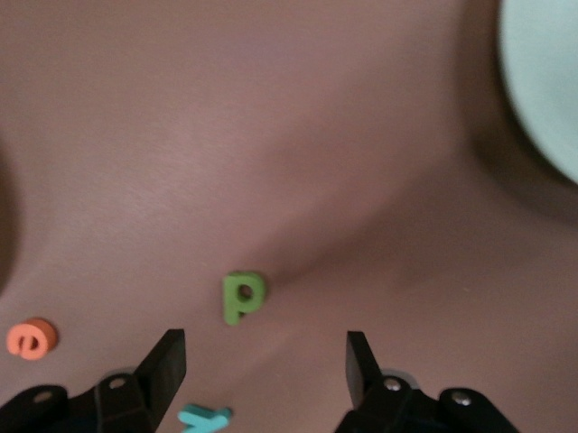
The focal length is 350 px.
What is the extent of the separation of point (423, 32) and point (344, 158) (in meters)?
0.08

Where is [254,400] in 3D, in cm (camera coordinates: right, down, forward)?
(-2.5, 12.3, 23.4)

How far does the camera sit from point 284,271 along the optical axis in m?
0.22

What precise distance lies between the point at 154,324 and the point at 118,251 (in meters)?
0.05

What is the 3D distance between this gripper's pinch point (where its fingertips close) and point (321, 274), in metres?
0.07

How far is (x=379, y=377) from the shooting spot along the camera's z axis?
0.375ft

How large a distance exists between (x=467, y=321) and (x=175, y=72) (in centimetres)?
23.1

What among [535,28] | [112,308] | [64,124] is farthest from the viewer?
[112,308]

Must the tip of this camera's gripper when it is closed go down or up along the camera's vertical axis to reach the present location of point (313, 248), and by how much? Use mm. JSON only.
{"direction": "up", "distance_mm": 41}

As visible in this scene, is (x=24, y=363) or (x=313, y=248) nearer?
(x=313, y=248)

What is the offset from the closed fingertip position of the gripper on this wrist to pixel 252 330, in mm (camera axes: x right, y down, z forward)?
(-14, 13, 61)

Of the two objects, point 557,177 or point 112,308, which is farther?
point 112,308

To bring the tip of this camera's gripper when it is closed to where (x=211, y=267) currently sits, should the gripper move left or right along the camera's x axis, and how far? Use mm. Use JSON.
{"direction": "left", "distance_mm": 39}

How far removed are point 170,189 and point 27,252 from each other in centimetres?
10.3

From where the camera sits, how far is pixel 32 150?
207mm

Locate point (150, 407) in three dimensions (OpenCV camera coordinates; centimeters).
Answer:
(-4.7, 6.4, 11.6)

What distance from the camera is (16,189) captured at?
0.695ft

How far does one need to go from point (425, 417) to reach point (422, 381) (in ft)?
0.47

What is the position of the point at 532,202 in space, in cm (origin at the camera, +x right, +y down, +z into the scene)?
(14.1, -0.9, 20.3)

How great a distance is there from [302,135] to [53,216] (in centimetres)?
16.1

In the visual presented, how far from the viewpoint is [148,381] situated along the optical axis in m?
0.12

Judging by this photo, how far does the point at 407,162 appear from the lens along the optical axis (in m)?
0.20

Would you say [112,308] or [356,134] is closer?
[356,134]

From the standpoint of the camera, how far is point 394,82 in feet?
0.64

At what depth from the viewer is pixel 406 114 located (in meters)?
0.20

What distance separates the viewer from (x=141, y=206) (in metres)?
0.21

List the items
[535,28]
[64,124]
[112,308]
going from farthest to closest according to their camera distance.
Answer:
[112,308] > [64,124] > [535,28]
